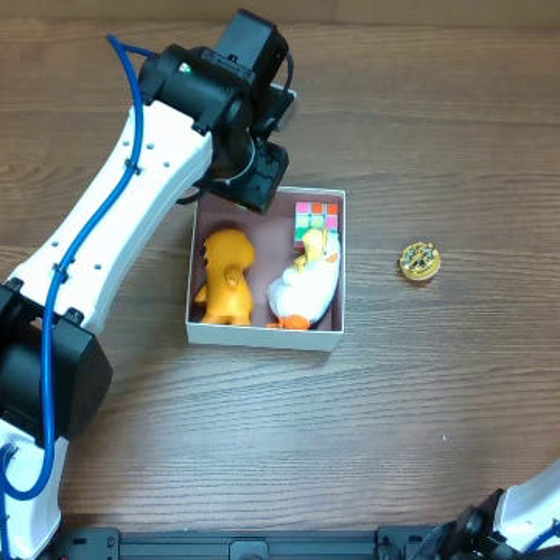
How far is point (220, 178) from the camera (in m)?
0.687
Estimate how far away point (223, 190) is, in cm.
71.2
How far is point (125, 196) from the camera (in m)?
0.497
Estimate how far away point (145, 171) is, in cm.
50.5
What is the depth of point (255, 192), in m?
0.704
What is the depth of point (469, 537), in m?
0.720
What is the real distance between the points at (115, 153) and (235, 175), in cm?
19.1
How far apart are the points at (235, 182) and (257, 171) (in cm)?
2.5
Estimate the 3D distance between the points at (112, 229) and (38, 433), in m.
0.162
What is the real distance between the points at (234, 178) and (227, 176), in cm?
0.9
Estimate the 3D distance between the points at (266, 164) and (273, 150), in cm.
1.6
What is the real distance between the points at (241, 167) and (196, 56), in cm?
14.8
